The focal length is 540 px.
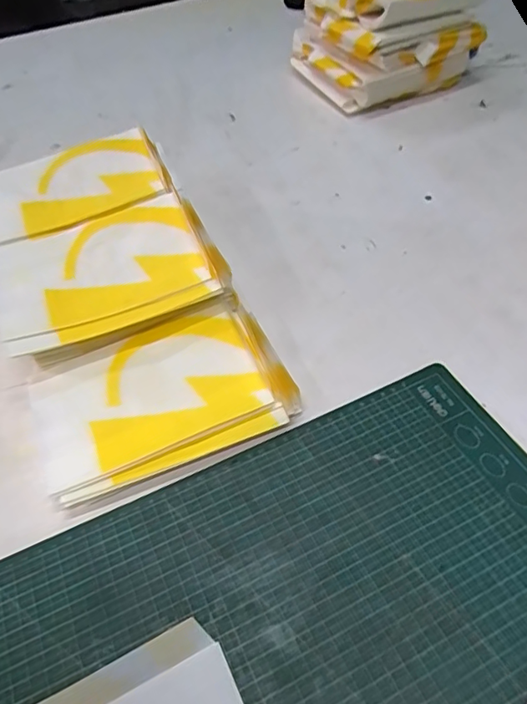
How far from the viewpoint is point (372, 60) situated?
2.339 feet

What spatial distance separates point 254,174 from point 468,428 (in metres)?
0.417

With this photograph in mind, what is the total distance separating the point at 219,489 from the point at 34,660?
0.496 ft

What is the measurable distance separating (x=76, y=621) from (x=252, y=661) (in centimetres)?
11.3

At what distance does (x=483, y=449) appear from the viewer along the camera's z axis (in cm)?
40.5

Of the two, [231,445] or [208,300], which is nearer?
[231,445]

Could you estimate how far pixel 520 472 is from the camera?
39.2cm

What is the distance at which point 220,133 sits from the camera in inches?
29.02

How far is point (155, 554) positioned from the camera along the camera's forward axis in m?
0.363

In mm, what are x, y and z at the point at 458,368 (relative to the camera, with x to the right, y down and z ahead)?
(164, 13, 458)

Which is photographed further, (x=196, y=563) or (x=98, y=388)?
(x=98, y=388)

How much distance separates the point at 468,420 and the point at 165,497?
237mm

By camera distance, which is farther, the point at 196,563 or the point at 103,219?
the point at 103,219

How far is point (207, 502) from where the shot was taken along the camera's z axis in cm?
38.6

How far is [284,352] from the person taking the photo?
1.547ft

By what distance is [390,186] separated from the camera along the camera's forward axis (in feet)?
2.125

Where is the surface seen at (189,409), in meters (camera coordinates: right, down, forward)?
(-0.058, 0.044, 0.415)

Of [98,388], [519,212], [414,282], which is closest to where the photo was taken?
[98,388]

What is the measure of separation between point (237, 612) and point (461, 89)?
804 mm

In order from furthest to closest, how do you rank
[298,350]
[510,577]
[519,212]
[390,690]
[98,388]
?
[519,212], [298,350], [98,388], [510,577], [390,690]

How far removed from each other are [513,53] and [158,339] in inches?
33.01

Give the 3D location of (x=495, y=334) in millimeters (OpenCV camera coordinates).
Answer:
(207, -16, 484)

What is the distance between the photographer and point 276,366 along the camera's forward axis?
44.7 cm
